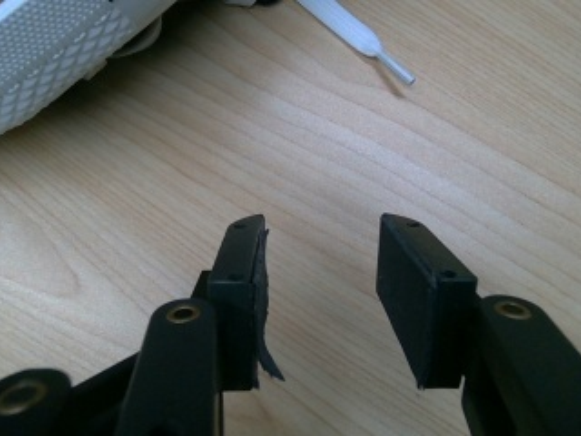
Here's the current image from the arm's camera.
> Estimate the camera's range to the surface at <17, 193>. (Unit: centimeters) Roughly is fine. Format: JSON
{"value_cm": 14}
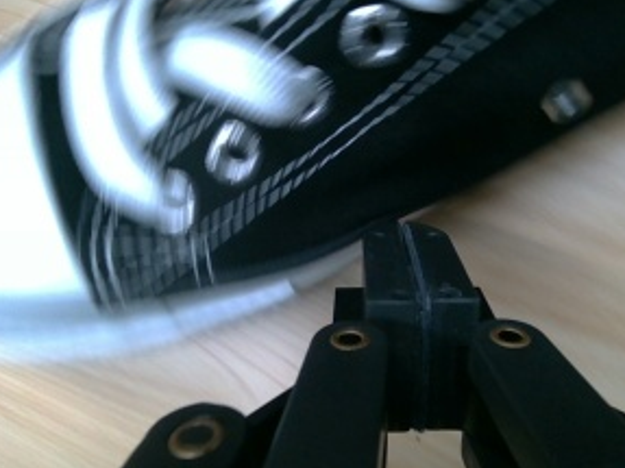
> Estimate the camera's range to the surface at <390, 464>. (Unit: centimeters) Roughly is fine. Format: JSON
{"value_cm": 13}
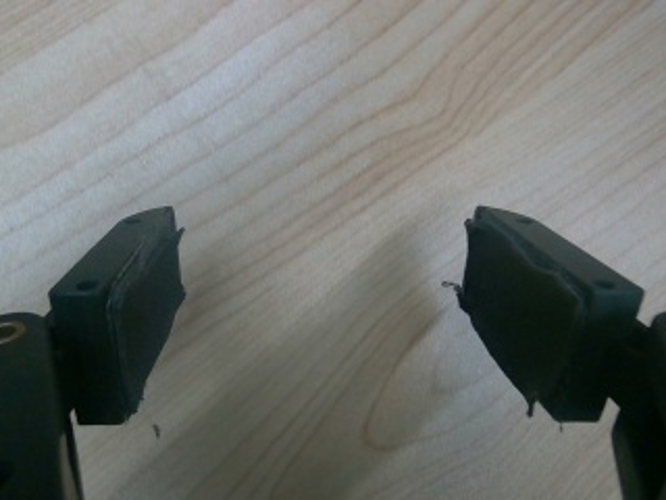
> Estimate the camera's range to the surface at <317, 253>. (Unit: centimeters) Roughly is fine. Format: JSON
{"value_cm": 12}
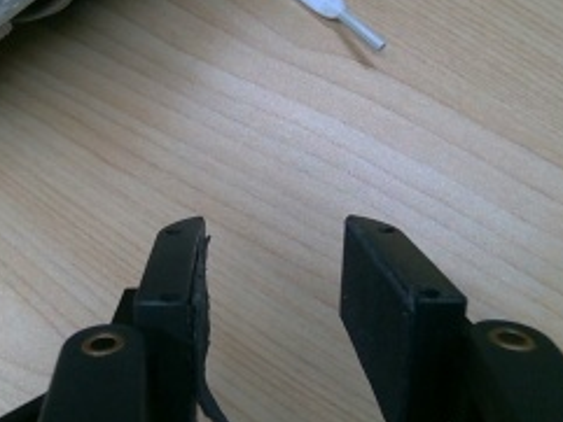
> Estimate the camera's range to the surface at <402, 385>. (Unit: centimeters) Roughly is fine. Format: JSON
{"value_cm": 8}
